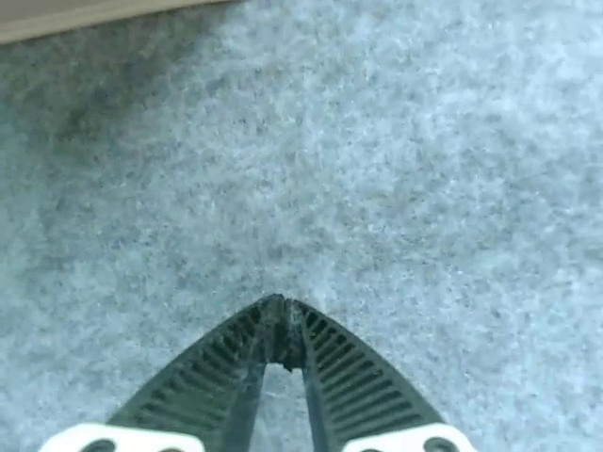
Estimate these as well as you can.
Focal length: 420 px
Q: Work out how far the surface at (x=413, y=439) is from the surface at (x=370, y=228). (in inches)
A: 2.9
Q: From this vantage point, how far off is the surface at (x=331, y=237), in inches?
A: 5.6
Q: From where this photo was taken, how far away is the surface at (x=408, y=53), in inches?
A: 5.9
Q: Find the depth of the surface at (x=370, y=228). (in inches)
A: 5.5
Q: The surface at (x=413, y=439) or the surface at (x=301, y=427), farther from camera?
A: surface at (x=301, y=427)
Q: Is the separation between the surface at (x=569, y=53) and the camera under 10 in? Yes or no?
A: yes
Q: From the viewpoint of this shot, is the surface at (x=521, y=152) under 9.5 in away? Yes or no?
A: yes
